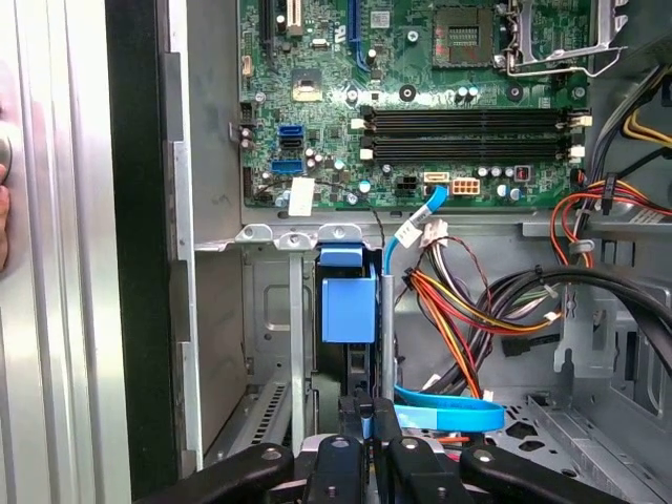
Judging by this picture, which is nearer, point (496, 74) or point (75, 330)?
point (496, 74)

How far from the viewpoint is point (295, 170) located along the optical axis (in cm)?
29.8

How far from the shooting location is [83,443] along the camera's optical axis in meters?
0.347

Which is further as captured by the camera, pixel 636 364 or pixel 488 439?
pixel 636 364

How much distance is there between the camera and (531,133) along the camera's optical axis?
0.958 ft

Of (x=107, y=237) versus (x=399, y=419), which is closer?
(x=399, y=419)

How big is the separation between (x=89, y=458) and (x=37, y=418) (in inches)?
2.18

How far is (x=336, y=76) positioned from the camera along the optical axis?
29.7 centimetres

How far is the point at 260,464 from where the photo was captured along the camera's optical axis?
0.104 metres

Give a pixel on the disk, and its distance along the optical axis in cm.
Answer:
(349, 305), 16.7 cm

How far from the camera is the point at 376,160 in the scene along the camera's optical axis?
295 millimetres

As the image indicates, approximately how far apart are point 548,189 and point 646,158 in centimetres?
7.7

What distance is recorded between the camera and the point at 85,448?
1.141 feet

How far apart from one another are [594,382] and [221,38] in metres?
0.342

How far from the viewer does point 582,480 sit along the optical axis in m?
0.225

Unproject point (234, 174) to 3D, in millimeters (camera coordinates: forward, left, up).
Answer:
(299, 73, 59)

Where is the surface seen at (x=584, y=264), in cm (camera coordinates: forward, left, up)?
(28.1, -17.0, -0.5)

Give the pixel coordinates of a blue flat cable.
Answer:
(446, 413)

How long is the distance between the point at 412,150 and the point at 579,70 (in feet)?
0.406
